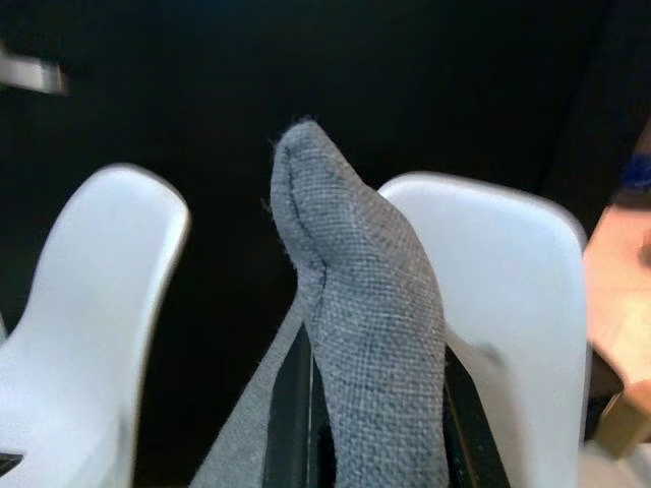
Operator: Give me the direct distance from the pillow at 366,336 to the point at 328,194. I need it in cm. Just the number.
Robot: 2.3
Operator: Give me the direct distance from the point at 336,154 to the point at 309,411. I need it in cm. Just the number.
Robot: 4.3
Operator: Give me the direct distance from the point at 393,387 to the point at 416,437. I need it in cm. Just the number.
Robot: 0.8
